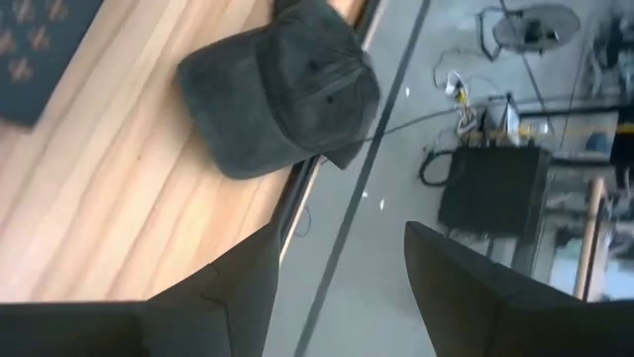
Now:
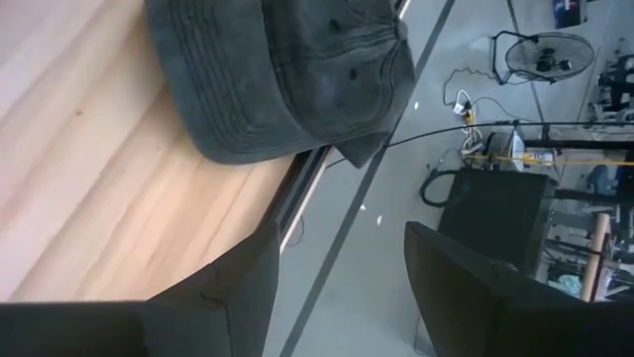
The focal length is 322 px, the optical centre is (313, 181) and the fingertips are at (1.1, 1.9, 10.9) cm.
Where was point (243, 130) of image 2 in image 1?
[251, 154]
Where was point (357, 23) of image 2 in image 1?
[331, 58]
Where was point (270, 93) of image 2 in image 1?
[269, 127]
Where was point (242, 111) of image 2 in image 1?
[249, 142]
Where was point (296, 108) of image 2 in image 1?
[290, 134]
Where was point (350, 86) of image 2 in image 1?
[328, 111]
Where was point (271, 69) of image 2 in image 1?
[269, 110]
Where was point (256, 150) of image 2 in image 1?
[261, 167]
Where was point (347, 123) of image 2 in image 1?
[330, 138]
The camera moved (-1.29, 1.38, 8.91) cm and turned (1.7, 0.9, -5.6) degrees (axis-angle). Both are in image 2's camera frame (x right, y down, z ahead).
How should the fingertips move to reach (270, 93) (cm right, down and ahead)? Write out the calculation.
Same point in image 1: (269, 127)
Lens distortion: small
With the camera's turn undone = (269, 127) rotated by (-1.7, -0.9, 5.6) degrees = (269, 132)
Shift in y = 132 - 93 = 39 px
Pixels from centre = 132 - 181 = -49 px
Depth = (focal length * move down - pixels from centre * move ahead) / shift = (322 * 1.38 - (-49) * 8.91) / 39 = (444.36 - (-436.59)) / 39 = 880.95 / 39 = 22.6 cm
Right of the camera = (x - centre x) * depth / focal length = (270 - 313) * 22.6 / 322 = -3.0 cm
Down from the camera = (y - centre y) * depth / focal length = (93 - 181) * 22.6 / 322 = -6.2 cm
From the fingertips = (right, down, depth) - fingertips = (-3.0, -6.2, 22.6) - (1.1, 1.9, 10.9) = (-4.1, -8.1, 11.7) cm
Would closing now pinch that exact spot? no
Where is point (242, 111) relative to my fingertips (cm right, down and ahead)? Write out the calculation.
Same point in image 1: (249, 142)
Lens distortion: small
With the camera's turn undone = (249, 142) rotated by (-1.7, -0.9, 5.6) degrees = (248, 145)
Shift in y = 145 - 111 = 34 px
Pixels from centre = 145 - 181 = -36 px
Depth = (focal length * move down - pixels from centre * move ahead) / shift = (322 * 1.38 - (-36) * 8.91) / 34 = (444.36 - (-320.76)) / 34 = 765.12 / 34 = 22.5 cm
Right of the camera = (x - centre x) * depth / focal length = (242 - 313) * 22.5 / 322 = -5.0 cm
Down from the camera = (y - centre y) * depth / focal length = (111 - 181) * 22.5 / 322 = -4.9 cm
From the fingertips = (right, down, depth) - fingertips = (-5.0, -4.9, 22.5) - (1.1, 1.9, 10.9) = (-6.1, -6.8, 11.6) cm
Would closing now pinch that exact spot? no
